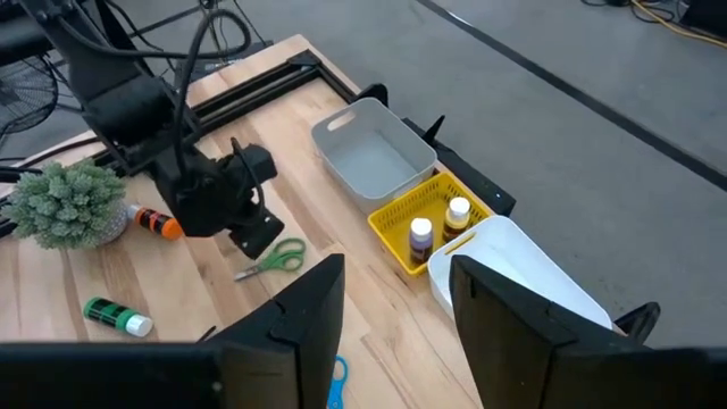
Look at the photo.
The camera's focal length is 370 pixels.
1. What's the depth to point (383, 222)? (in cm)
around 57.5 centimeters
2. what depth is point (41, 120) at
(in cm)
around 204.9 centimeters
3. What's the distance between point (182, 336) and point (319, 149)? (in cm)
around 35.6 centimeters
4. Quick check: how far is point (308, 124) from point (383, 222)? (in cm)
around 29.8 centimeters
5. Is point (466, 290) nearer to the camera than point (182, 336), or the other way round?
point (466, 290)
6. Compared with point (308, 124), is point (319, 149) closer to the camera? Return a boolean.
true
